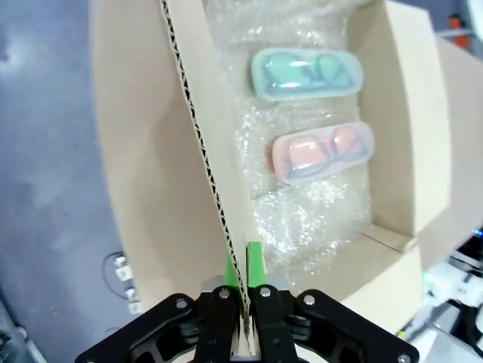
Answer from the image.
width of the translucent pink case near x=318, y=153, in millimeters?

62 millimeters

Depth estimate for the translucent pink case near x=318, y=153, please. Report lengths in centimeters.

34.0 centimeters

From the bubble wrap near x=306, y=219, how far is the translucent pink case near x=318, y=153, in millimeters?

92 millimeters

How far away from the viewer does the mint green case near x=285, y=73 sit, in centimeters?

30.7 centimeters

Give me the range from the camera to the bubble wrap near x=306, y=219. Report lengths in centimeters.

36.6 centimeters

